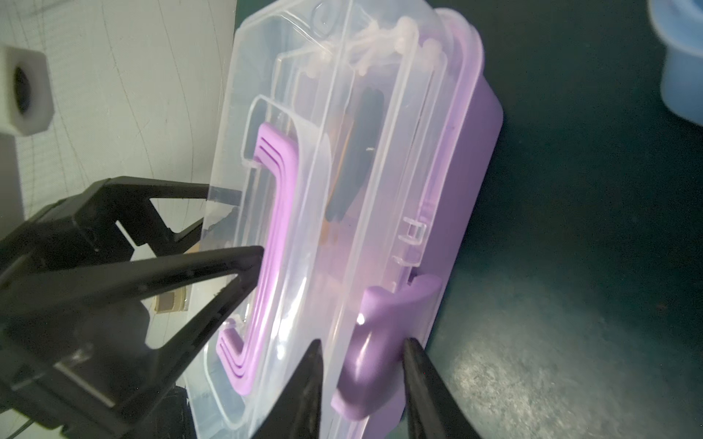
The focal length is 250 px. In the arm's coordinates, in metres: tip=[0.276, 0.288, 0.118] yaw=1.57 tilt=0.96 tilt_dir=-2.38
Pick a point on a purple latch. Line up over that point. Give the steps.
Purple latch: at (276, 150)
Spot straight below the gripper: (356, 357)
Offset right in the picture ≈ -0.031 m
Offset up in the picture ≈ 0.082 m
Picture right, in the arm's axes = (cos(yaw), sin(yaw)) = (cos(1.57), sin(1.57)) = (0.001, 1.000)
Picture up, in the arm's axes = (-sin(yaw), cos(yaw)) = (-1.000, 0.001)
Move = offset right × picture right + offset up × picture up = -0.031 × (0.001, 1.000) + 0.082 × (-1.000, 0.001) = (-0.082, -0.031) m
New position = tip + move = (0.276, 0.288) + (-0.082, -0.031) = (0.194, 0.257) m
Distance to move = √((-0.082)² + (-0.031)²) = 0.088 m
Lined up before the move (within 0.02 m)? 0.088 ≥ 0.02, so no
